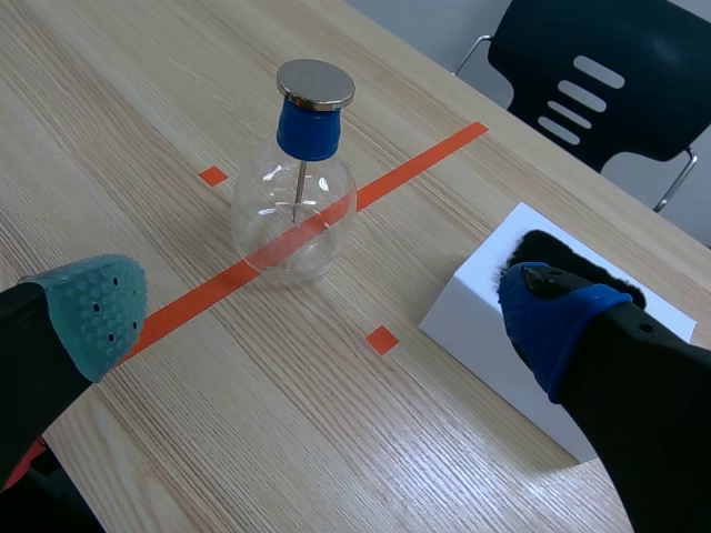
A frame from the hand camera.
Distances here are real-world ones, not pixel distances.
Point (46, 57) and point (344, 198) sit about 15.1 inches from each other.
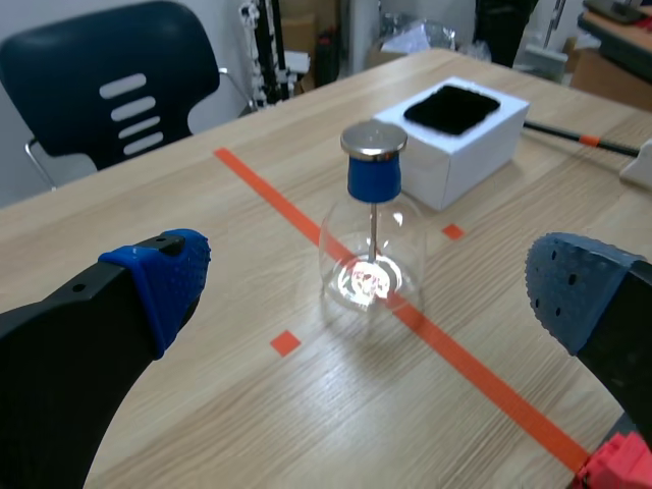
Point (481, 223) and point (314, 412) sit about 10.7 inches from each other.
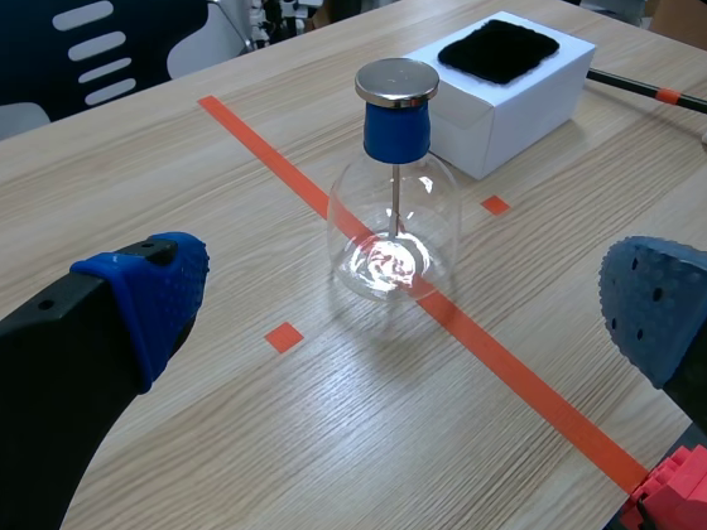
Point (311, 39) and point (659, 57) sit about 17.3 inches from each other.
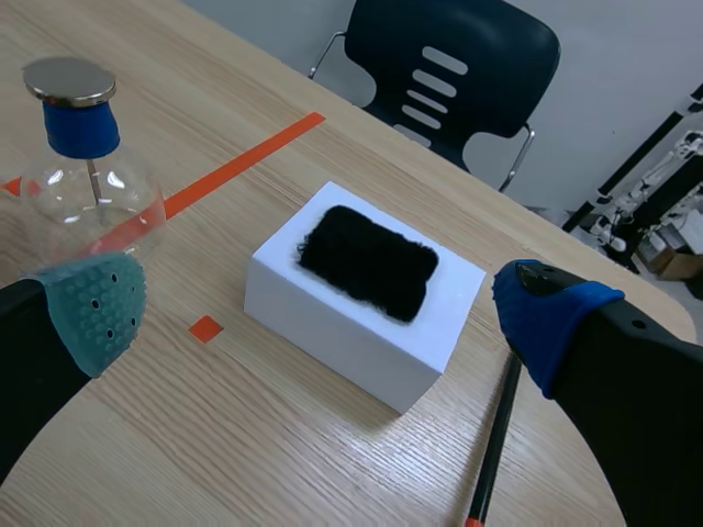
Point (107, 58) and point (495, 30) sit about 28.8 inches from each other.
